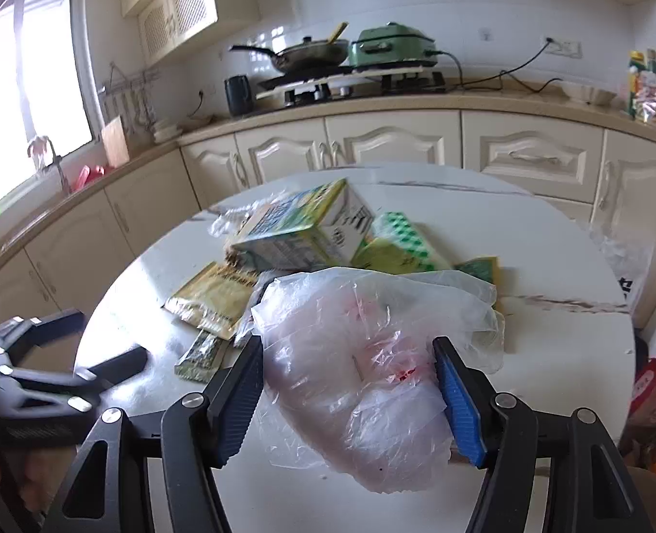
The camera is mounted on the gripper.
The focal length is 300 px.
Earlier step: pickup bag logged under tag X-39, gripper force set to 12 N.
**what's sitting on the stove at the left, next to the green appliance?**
a frying pan

**Taking 470 mm as the threshold, is the round white marble-veined worktop located at x=567, y=262 beyond it from the camera? Return a boolean.**
false

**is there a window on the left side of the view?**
Yes, there's a bright window at the upper left.

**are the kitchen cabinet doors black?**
No, they're white or cream.

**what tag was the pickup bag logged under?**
The bag was logged under tag X-39.

**The point located at x=301, y=233 is how far from the camera? Use millimeters. Roughly is fine.**
180

**Roughly how far is the point located at x=301, y=233 from point x=208, y=108 in the actual scene? Use millimeters. Roughly is fine.**
1955

**What's the distance between the round white marble-veined worktop located at x=567, y=262 and point x=445, y=362? Use millimeters. Roughly is fine.**
197

